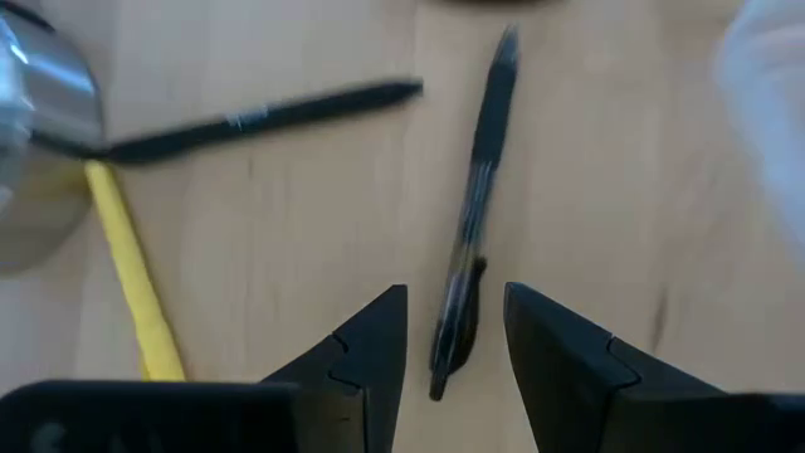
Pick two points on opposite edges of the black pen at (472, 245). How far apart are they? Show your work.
Actual size ≈ 14.4 cm
Edges: (442, 397), (516, 31)
Size in pixels = sqrt((516 - 442)^2 + (397 - 31)^2) = 373 px
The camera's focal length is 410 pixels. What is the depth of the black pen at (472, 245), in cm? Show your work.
Depth = focal length * actual size / size in pixels = 410 * 14.4 / 373 = 15.8 cm
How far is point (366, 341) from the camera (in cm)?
7.2
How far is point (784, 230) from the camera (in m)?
0.142
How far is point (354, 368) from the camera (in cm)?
6.3
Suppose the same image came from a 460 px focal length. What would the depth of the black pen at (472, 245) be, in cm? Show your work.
Depth = focal length * actual size / size in pixels = 460 * 14.4 / 373 = 17.8 cm
